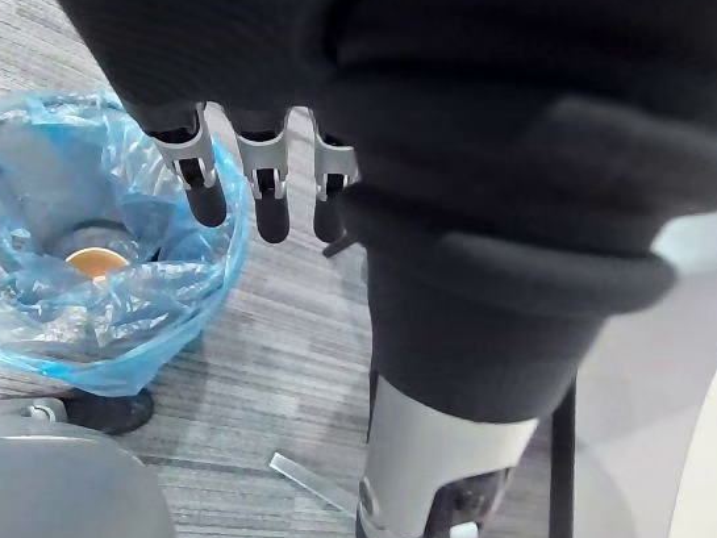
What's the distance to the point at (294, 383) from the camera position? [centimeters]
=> approximately 61.6 centimeters
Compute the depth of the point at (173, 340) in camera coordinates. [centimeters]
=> approximately 29.3 centimeters
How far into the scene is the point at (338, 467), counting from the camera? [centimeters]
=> approximately 62.4 centimeters
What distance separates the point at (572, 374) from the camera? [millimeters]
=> approximately 74 millimeters
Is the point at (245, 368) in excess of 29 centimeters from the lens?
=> yes
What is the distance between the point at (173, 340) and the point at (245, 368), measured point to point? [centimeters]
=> approximately 30.6 centimeters
